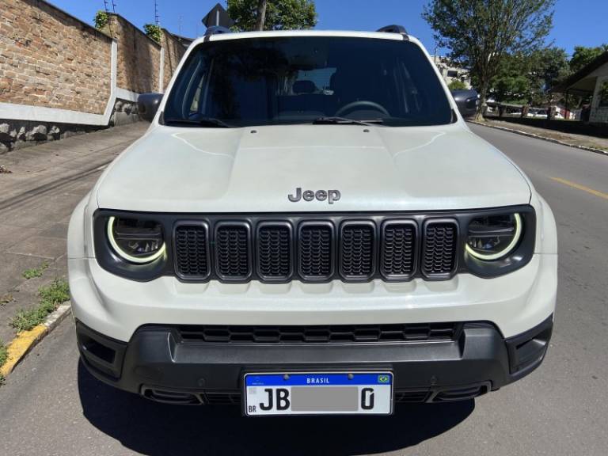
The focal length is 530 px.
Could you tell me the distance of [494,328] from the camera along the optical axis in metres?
2.04

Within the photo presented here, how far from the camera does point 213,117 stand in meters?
3.27

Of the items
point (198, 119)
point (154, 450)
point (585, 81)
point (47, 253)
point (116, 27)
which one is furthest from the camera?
point (585, 81)

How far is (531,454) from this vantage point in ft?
8.04

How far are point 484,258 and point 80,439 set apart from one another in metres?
2.04

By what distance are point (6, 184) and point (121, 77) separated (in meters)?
8.09

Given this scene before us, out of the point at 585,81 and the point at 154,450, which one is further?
the point at 585,81

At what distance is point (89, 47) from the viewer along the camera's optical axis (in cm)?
1206

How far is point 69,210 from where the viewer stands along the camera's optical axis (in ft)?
20.4

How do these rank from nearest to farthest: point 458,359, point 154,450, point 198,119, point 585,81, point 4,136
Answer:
point 458,359
point 154,450
point 198,119
point 4,136
point 585,81

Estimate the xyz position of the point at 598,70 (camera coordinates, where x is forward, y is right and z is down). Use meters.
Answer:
(31.14, 17.48, -9.31)

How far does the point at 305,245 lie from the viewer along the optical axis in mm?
2047

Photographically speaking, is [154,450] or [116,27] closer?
[154,450]

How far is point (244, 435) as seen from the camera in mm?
2584

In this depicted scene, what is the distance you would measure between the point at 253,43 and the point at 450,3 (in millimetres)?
35747

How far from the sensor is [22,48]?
30.6 feet

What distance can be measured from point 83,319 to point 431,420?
5.79ft

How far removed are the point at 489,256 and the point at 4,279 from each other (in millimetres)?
3795

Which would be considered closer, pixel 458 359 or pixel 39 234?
pixel 458 359

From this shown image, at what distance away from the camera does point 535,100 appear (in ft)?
226

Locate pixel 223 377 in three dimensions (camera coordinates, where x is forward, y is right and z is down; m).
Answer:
(1.99, -0.30, 0.57)

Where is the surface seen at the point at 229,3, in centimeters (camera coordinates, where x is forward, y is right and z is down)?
(3272, -461, -1398)

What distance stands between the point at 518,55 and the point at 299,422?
37747 millimetres
